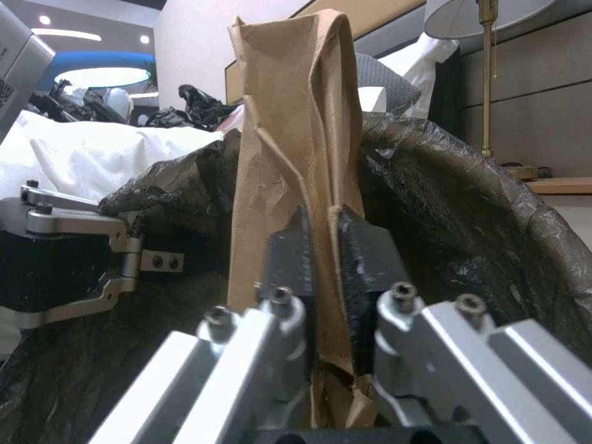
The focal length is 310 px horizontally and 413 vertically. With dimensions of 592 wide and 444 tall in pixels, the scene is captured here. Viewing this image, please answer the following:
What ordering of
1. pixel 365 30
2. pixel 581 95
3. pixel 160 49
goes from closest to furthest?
pixel 581 95, pixel 365 30, pixel 160 49

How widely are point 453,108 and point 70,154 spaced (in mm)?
919

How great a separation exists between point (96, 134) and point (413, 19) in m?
0.989

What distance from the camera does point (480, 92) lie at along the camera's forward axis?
0.858m

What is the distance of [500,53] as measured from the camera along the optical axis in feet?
2.763

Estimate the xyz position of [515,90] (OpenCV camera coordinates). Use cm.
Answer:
(59.2, -26.6, 82.2)

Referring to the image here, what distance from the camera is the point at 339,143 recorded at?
0.487 ft

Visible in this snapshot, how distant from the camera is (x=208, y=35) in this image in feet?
7.306

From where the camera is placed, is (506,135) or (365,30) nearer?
(506,135)

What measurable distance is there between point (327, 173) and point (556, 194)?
0.636 m

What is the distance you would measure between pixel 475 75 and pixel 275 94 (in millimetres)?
905

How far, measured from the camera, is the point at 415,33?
1009 millimetres

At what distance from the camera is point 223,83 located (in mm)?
2093

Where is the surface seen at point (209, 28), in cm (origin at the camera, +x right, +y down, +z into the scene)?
(-63.1, -105.1, 222.1)

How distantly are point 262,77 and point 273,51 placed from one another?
0.013 m

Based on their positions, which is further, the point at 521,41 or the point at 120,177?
the point at 521,41

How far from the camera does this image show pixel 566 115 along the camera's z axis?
0.750 metres

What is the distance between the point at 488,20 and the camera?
0.742 metres

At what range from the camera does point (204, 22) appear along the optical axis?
2266 mm

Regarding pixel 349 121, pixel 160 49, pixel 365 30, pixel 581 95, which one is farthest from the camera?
pixel 160 49

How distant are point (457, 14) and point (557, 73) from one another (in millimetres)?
268

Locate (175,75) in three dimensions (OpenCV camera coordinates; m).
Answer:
(-1.079, -0.985, 2.742)

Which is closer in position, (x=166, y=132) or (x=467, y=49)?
(x=166, y=132)
